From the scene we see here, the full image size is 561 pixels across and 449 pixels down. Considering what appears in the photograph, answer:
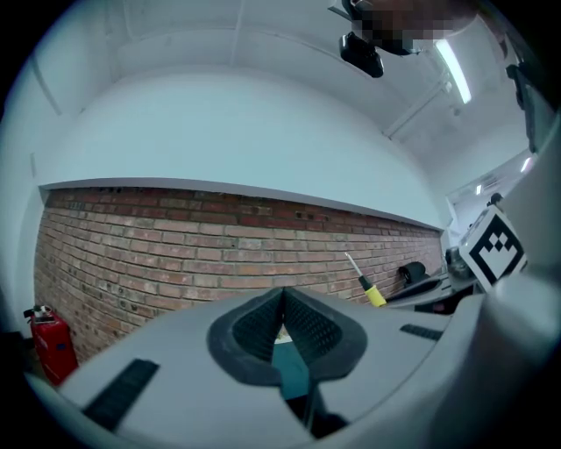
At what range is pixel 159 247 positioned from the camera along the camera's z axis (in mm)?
461

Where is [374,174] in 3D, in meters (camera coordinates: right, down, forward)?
(0.760, -0.398, 0.915)

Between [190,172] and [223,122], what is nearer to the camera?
[190,172]

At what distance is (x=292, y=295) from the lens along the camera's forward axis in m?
0.09

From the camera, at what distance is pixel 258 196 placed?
26.74 inches

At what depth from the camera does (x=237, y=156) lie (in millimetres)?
555

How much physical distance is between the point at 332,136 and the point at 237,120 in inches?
27.43

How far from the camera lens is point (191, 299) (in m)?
0.45

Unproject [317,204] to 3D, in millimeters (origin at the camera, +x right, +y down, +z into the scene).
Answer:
(200, -105, 714)

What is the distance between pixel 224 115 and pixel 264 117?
0.24 m

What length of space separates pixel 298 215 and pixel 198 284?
593 millimetres

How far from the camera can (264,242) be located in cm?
62.2

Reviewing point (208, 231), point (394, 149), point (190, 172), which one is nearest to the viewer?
point (190, 172)

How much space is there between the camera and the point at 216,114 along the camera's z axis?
1.961 ft

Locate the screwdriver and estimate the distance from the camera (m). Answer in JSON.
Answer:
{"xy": [365, 282], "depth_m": 0.170}

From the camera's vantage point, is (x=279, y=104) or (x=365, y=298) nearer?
(x=365, y=298)

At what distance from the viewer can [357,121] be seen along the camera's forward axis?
3.960 feet

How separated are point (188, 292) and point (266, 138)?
833 millimetres
